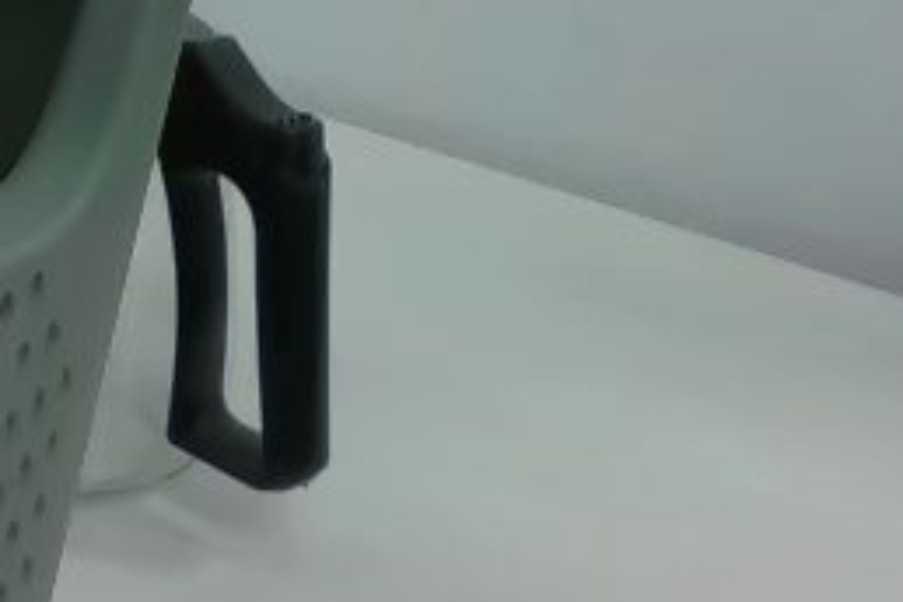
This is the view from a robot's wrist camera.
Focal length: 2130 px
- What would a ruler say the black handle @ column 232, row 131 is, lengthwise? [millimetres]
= 106
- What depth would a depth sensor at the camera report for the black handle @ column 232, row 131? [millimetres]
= 504
